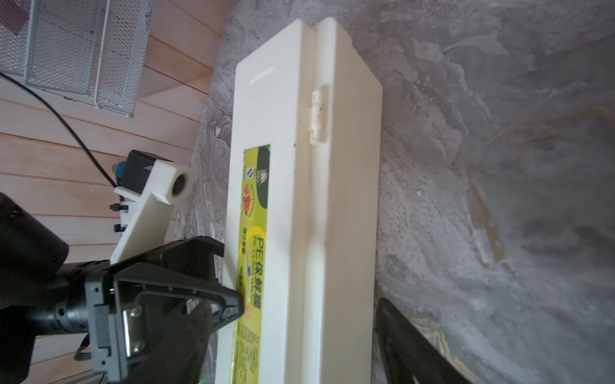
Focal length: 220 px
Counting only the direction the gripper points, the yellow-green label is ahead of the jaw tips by 7.2 centimeters.
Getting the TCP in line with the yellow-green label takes 2.9 centimeters to the left and 2.3 centimeters up.
